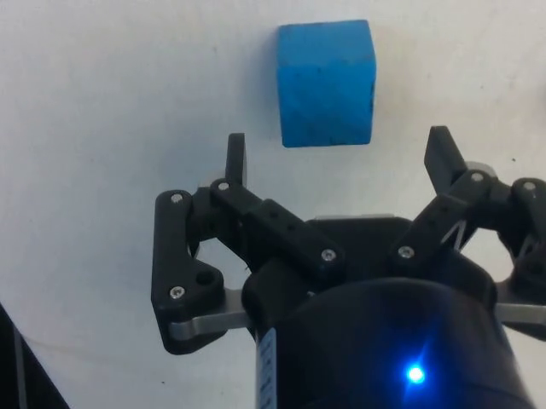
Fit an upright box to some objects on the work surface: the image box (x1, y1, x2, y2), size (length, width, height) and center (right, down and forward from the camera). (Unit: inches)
- blue cube: [277, 20, 376, 147]; [1.9, 1.9, 2.1]; [1.1, -2.7, 11.3] in

